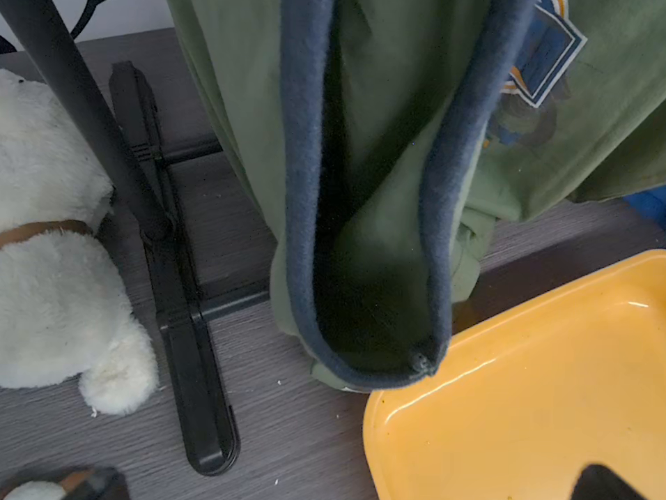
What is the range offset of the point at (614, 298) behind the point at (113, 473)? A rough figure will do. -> I'd say 362 millimeters.
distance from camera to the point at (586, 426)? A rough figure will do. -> Depth: 421 millimeters.
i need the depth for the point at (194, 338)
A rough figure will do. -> Its depth is about 390 millimeters.
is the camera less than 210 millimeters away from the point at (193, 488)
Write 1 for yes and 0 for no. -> 0
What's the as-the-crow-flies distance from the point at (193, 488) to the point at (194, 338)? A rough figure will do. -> Approximately 110 millimeters.
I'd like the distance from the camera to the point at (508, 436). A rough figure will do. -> Approximately 411 millimeters.
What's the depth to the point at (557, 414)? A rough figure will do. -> The point at (557, 414) sits about 422 millimeters away.
